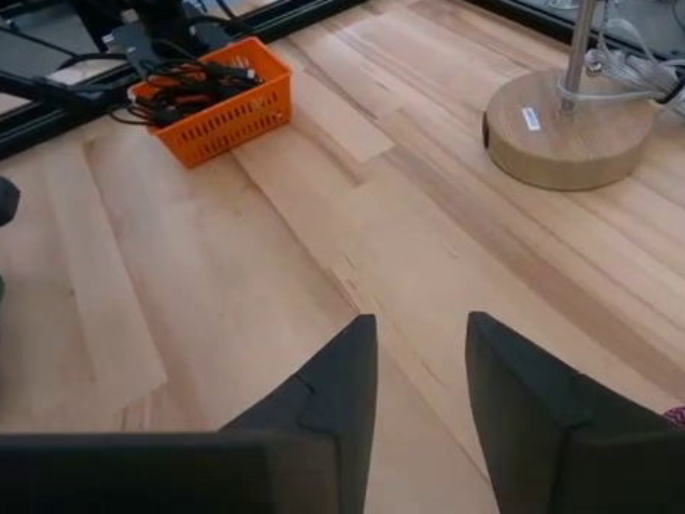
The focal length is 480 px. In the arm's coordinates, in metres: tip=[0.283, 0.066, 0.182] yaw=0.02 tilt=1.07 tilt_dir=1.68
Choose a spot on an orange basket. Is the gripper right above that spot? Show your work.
Orange basket: at (204, 135)
Going straight down, the gripper lands: below the picture
Offset right in the picture ≈ -0.214 m
Offset up in the picture ≈ 0.337 m
Picture right, in the arm's axes = (cos(yaw), sin(yaw)) = (cos(0.02), sin(0.02)) = (1.000, 0.020)
Picture up, in the arm's axes = (-sin(yaw), cos(yaw)) = (-0.020, 1.000)
Move = offset right · picture right + offset up · picture up = -0.214 · (1.000, 0.020) + 0.337 · (-0.020, 1.000) = (-0.221, 0.333) m
Target = tip + move = (0.283, 0.066) + (-0.221, 0.333) = (0.062, 0.399) m
Length of the move = √((-0.221)² + 0.333²) = 0.400 m
Lined up (within 0.02 m)? 0.400 ≥ 0.02, so no
